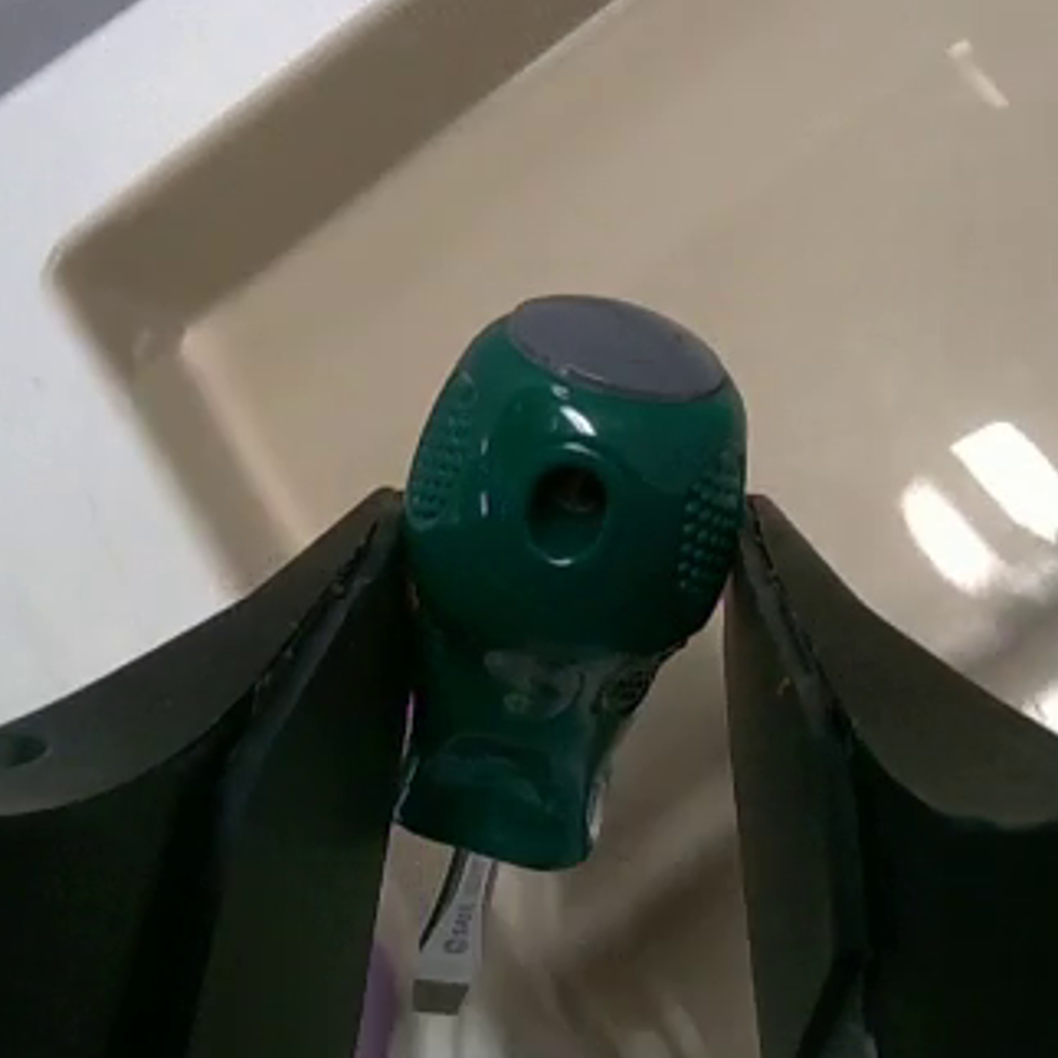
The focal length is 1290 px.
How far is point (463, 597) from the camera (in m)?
0.122
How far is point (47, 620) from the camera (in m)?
0.507
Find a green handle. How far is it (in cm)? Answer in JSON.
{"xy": [574, 496], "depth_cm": 12.2}
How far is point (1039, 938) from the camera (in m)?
0.044
